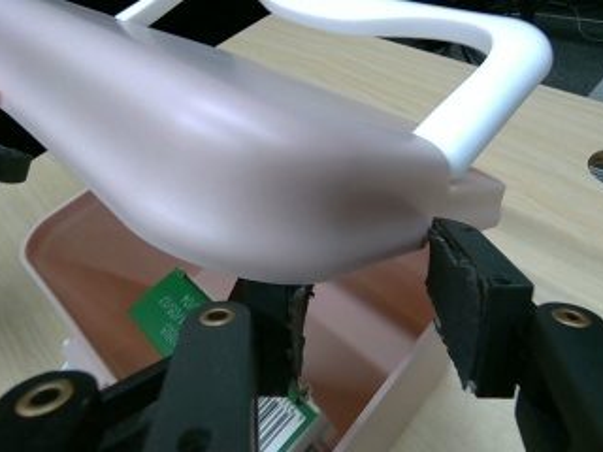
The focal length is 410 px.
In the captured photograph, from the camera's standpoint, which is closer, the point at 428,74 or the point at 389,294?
the point at 389,294

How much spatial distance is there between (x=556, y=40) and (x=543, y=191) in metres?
1.561

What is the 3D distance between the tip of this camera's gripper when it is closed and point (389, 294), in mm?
198

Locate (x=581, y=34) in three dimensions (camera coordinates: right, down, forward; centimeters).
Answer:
(108.2, -74.1, 149.2)

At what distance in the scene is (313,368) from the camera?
29.0cm

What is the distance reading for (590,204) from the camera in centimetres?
32.3

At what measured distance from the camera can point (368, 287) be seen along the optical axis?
31.1cm

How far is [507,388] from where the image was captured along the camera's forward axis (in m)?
0.073

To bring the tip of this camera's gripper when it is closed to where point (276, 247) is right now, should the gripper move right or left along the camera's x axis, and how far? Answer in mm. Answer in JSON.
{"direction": "left", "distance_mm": 22}

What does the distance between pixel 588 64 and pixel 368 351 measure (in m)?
1.604

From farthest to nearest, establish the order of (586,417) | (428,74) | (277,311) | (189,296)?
(428,74) → (189,296) → (277,311) → (586,417)

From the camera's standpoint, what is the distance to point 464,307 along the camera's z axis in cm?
7.6

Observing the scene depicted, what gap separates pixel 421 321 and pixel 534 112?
269mm

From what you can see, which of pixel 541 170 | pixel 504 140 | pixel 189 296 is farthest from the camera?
pixel 504 140

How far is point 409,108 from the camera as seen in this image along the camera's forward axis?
0.446 meters

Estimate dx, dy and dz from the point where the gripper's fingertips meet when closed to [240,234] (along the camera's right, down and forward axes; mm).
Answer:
(-28, -5, -41)

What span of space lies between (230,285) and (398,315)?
0.463 feet

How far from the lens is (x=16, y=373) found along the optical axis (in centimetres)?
34.3

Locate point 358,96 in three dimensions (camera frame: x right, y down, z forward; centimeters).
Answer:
(6.8, -15.1, 47.7)

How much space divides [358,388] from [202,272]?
6.64 inches

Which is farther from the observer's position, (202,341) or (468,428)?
(468,428)

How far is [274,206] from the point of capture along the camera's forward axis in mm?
68

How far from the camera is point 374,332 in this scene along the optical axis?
0.296 m

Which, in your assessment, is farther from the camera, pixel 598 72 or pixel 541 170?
pixel 598 72

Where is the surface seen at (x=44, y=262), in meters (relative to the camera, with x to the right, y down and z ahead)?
(-0.150, 0.022, 0.251)

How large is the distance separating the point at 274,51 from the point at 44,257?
0.440 metres

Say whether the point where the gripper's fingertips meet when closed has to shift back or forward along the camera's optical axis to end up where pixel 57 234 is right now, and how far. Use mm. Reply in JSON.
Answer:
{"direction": "forward", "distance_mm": 151}
